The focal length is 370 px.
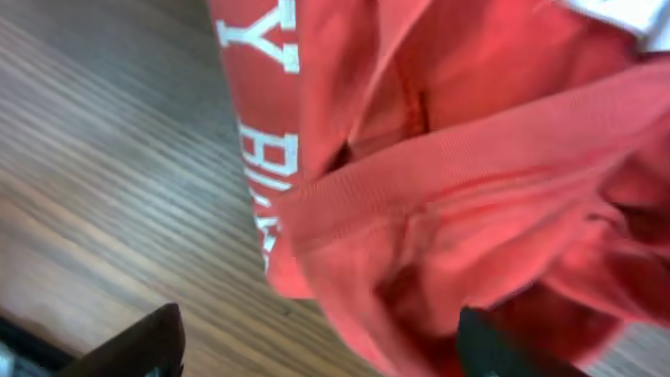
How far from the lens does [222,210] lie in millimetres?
207

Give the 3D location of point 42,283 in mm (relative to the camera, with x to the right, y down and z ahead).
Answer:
(-212, 69, 262)

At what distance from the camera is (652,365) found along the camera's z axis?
18.8cm

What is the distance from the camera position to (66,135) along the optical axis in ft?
0.691

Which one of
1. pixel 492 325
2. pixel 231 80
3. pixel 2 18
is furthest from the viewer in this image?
pixel 2 18

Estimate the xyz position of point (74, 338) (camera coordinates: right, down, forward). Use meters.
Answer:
(-0.199, 0.115, 0.277)

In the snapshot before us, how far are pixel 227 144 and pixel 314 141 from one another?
0.098 metres

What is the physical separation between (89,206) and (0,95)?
7.9cm

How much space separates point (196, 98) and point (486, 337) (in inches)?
6.55

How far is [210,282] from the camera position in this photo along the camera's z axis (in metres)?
0.228

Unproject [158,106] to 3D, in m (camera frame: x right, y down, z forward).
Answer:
(-0.093, -0.043, 0.192)

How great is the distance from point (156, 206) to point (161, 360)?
0.504 feet

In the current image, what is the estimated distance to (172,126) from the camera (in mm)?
194

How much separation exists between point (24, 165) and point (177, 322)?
21.2 cm

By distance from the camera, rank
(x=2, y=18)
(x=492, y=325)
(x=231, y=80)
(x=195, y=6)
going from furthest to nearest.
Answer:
(x=2, y=18)
(x=195, y=6)
(x=231, y=80)
(x=492, y=325)

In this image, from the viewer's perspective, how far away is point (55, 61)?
0.638 feet

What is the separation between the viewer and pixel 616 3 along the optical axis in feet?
0.271

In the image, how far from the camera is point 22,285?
0.267 meters

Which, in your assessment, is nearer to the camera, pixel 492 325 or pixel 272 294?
pixel 492 325

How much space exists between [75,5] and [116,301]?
7.29 inches

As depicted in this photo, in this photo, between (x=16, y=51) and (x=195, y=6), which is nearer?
(x=195, y=6)

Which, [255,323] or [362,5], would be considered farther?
[255,323]

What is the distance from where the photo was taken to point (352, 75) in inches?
4.03
